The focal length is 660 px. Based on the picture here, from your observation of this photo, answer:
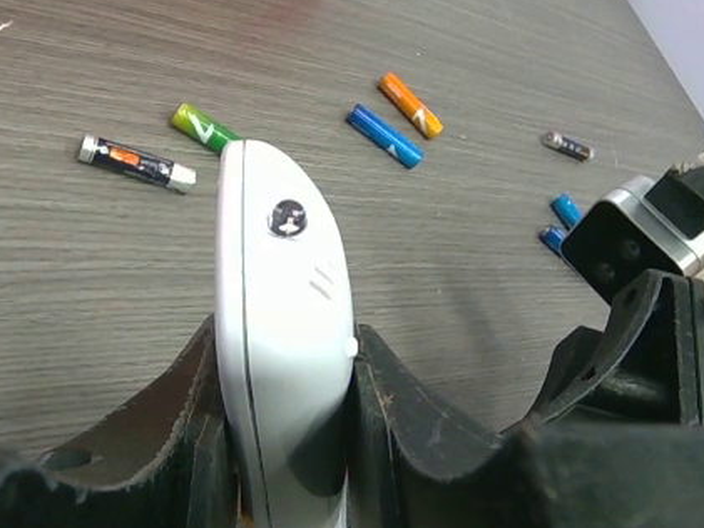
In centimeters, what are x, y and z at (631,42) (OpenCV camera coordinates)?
(28.3, -22.6, 68.2)

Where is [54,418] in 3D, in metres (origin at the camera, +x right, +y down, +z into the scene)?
(-0.084, 0.043, 0.179)

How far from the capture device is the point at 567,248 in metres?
0.27

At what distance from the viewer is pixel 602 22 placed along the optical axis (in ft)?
2.18

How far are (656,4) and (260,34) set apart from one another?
61.7 cm

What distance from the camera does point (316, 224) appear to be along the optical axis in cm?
9.4

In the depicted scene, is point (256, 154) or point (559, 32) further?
point (559, 32)

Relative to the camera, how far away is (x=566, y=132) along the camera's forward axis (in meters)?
0.48

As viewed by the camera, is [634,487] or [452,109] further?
[452,109]

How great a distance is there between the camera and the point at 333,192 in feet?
0.98

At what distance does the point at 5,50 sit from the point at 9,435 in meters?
0.14

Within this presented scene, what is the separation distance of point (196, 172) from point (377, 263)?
8.8cm

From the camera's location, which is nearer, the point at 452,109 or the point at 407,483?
the point at 407,483

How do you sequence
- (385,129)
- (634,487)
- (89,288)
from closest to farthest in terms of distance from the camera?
1. (634,487)
2. (89,288)
3. (385,129)

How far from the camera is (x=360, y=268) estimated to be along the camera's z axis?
284 millimetres

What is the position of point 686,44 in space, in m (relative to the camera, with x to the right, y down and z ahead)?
(0.365, -0.241, 0.736)

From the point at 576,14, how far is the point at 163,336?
0.56 metres

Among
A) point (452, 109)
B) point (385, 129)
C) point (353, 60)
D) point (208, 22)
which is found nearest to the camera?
point (208, 22)

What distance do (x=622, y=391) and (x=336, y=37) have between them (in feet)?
0.83

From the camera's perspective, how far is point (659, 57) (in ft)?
2.35

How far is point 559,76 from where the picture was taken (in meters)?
0.53

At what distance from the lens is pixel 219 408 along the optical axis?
100 mm
